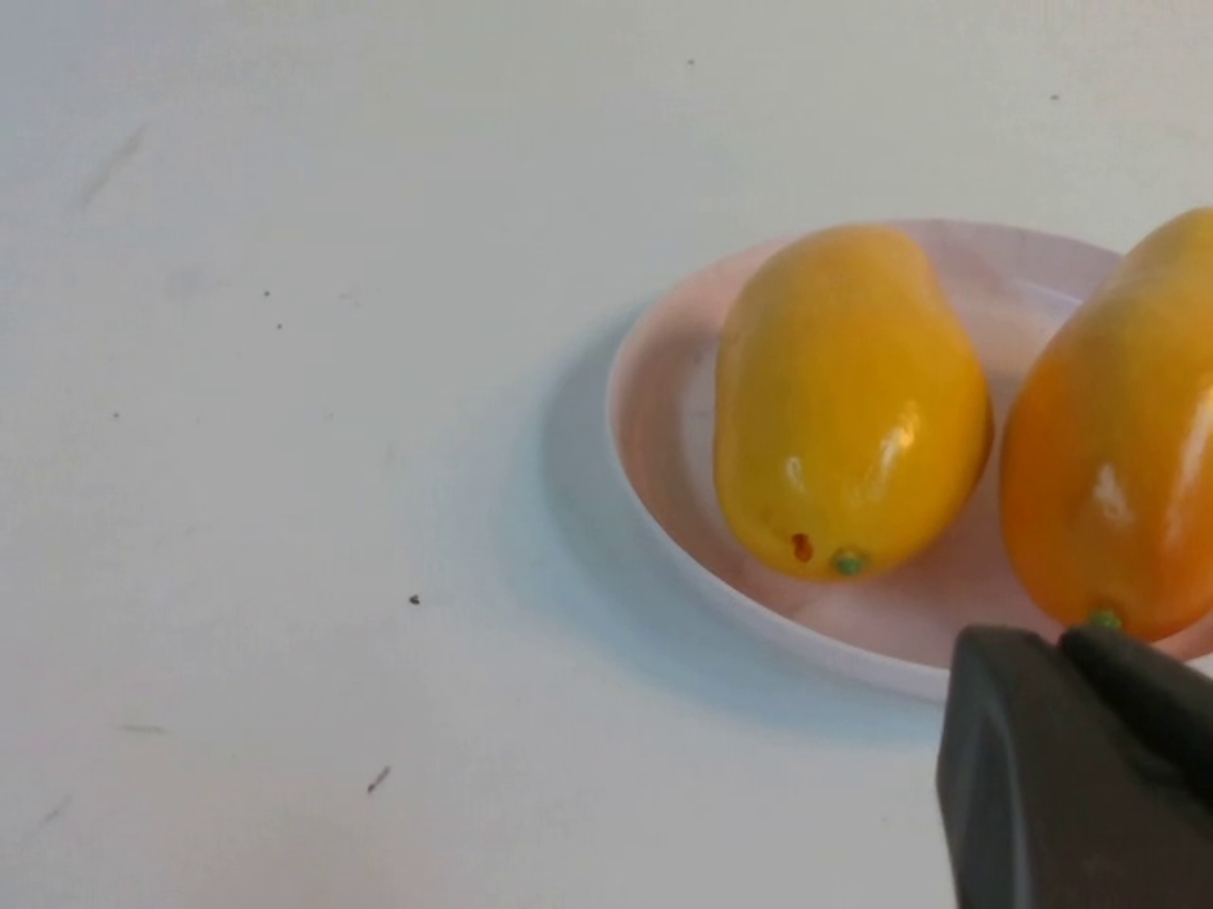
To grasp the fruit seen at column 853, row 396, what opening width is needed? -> 0.061 m
